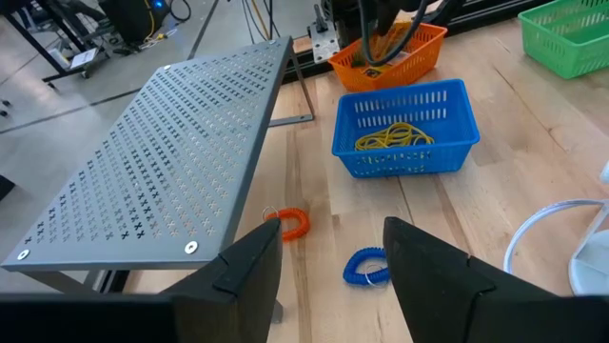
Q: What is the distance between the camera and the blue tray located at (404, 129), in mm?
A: Roughly 412 mm.
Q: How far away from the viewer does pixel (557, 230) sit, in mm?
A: Roughly 282 mm.
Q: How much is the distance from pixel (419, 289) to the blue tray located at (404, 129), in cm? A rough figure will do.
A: Roughly 36 cm.
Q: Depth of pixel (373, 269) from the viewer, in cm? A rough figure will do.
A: Roughly 31 cm.
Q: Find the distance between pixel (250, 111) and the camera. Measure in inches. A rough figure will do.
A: Roughly 12 in.
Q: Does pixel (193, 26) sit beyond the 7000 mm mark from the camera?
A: Nope.
